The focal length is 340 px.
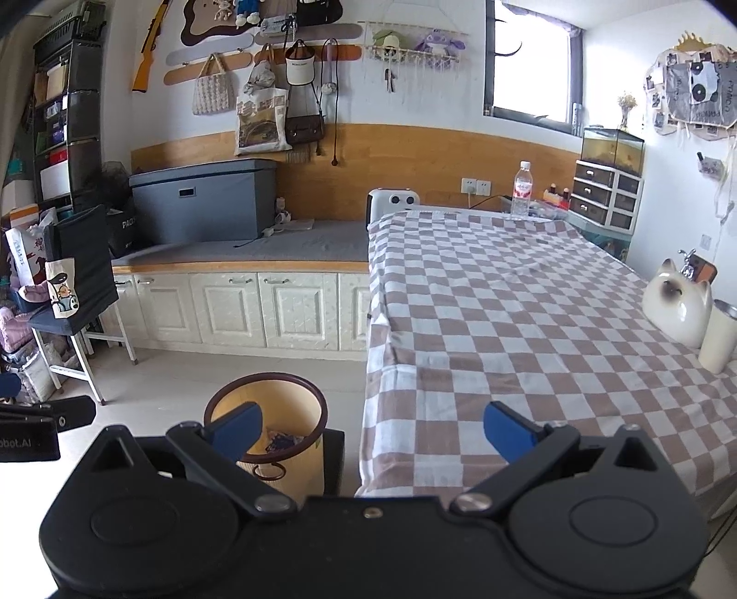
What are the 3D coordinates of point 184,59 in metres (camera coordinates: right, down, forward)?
(-1.123, -1.520, 1.325)

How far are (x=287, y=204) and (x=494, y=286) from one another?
1511 mm

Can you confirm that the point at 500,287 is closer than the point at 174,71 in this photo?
Yes

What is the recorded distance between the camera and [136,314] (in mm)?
1485

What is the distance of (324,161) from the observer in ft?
5.51

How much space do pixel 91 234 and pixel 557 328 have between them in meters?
1.63

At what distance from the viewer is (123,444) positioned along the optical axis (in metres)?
0.07

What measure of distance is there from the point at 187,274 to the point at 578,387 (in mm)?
1539

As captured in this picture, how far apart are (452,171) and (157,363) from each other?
6.120 ft

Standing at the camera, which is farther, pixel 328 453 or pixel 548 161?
pixel 548 161

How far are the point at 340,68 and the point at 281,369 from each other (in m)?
1.56

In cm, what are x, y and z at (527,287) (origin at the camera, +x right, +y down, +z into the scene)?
(27.7, -5.9, 58.6)

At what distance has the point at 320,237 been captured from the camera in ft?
5.11

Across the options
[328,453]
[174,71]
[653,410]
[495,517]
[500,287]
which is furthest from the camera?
[174,71]

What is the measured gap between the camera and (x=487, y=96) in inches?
59.76

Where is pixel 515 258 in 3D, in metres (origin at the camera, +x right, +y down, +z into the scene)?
(0.319, -0.142, 0.738)

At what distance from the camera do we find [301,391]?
710 millimetres

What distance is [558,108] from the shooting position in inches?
62.22

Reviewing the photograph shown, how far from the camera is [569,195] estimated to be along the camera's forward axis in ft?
5.13

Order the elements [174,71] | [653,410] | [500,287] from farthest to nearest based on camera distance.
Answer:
[174,71] → [500,287] → [653,410]

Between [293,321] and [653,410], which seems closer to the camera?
[653,410]

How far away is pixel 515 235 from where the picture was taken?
3.008 feet

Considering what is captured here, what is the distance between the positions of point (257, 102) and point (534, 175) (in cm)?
157.5
